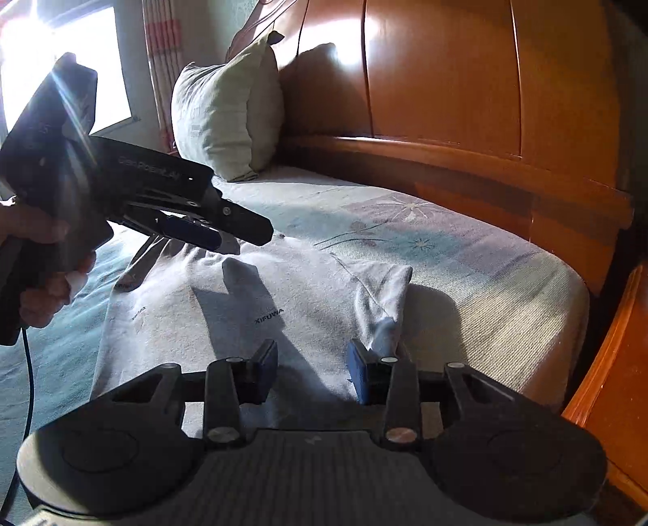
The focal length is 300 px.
Identify whichever of the surface at (326, 396) and the surface at (243, 142) lies farther from the camera.
surface at (243, 142)

Do you think the surface at (461, 54) or the surface at (434, 363) is closer to the camera?
surface at (434, 363)

When you look at this photo, can you tell me which of the two, the surface at (496, 187) or the surface at (163, 131), is positioned farther away from the camera that took it?
surface at (163, 131)

